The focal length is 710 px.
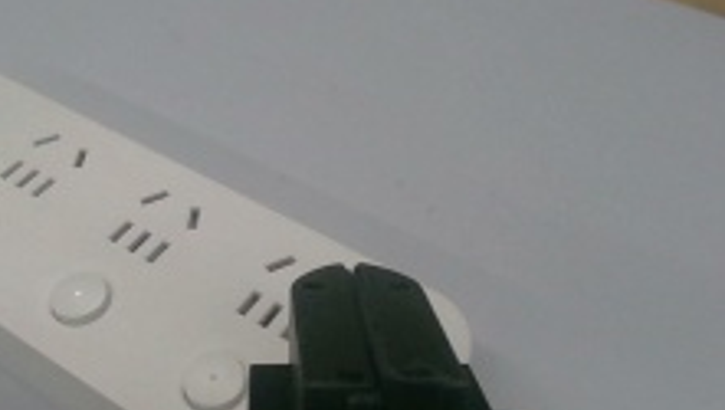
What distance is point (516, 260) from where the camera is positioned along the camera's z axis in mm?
232

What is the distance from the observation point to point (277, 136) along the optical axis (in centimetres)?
26.3

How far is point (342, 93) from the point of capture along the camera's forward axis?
282 millimetres

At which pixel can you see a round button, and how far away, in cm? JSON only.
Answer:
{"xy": [80, 293], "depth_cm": 16.9}

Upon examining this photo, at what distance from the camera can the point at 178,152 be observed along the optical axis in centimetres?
25.4

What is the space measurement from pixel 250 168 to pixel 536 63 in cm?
12.7

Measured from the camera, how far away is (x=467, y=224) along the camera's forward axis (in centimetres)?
24.1

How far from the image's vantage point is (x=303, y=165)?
25.5 cm

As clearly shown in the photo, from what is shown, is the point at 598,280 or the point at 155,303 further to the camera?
the point at 598,280

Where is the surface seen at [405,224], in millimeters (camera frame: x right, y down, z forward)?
(13, 7, 239)

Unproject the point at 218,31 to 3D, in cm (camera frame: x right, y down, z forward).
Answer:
(-6.2, -7.3, 30.5)

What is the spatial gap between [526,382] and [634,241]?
0.223ft

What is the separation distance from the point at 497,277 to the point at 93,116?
0.16 metres

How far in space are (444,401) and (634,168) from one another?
0.21m

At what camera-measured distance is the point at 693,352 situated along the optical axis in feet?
0.70

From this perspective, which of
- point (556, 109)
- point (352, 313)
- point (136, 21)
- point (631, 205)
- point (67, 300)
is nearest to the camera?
point (352, 313)

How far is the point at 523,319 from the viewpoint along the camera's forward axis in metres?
0.22

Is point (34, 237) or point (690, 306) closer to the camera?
point (34, 237)
